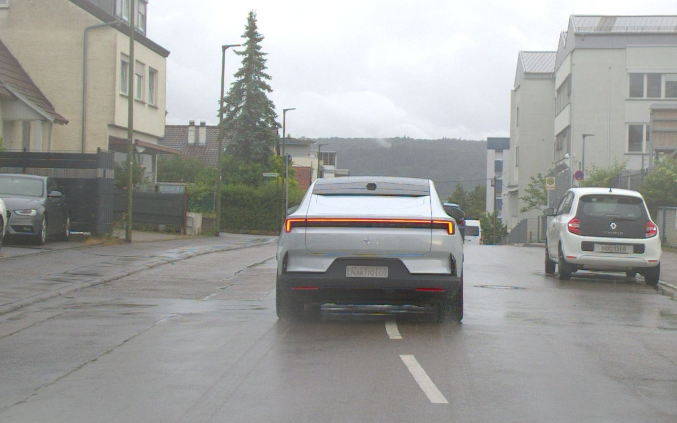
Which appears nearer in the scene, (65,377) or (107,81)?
(65,377)

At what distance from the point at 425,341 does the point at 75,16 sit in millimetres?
41267

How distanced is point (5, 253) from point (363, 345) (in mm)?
13364

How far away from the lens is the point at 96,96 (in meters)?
54.6

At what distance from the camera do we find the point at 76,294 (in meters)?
20.7

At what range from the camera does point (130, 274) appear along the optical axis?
25017mm

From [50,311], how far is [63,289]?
236 centimetres

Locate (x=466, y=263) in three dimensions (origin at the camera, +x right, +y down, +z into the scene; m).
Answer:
(1.27, 0.51, 16.60)

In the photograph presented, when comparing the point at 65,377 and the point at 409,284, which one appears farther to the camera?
the point at 409,284

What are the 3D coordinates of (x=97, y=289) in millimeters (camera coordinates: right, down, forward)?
(-3124, 999, 21681)

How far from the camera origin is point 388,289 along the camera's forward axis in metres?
16.4

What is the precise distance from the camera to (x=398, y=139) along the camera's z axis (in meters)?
16.4

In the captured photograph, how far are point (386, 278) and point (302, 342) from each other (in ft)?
4.35

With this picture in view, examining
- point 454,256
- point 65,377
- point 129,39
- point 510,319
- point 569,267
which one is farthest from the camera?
point 129,39

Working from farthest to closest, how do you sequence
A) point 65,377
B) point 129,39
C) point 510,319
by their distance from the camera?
1. point 129,39
2. point 510,319
3. point 65,377

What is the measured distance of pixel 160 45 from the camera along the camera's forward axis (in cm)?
6050

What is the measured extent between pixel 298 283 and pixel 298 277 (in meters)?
0.06

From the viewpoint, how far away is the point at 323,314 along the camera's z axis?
16563 millimetres

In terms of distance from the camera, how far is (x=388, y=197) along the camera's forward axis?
17.0 metres

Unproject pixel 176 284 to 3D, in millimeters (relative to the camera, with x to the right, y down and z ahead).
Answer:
(-2261, 1003, 23260)

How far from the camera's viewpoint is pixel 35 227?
107ft

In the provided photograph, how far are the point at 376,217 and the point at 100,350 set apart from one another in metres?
3.29
